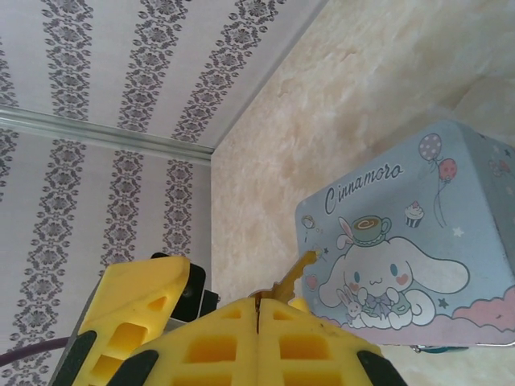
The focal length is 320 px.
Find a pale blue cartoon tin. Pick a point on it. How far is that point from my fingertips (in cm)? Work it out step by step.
Where the fingertips would meet: pixel (259, 315), depth: about 9.3 cm
Pale blue cartoon tin: pixel (410, 233), depth: about 20.2 cm
Forward = object depth - fingertip depth = 20.2 - 9.3 = 10.9 cm
Right of the fingertips: about 9.8 cm
Down from the fingertips: about -1.1 cm
Total distance = sqrt(forward^2 + right^2 + down^2) = sqrt(10.9^2 + 9.8^2 + (-1.1)^2) = 14.7 cm
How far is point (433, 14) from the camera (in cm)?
29.3
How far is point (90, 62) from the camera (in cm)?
59.1
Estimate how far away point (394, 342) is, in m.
0.203
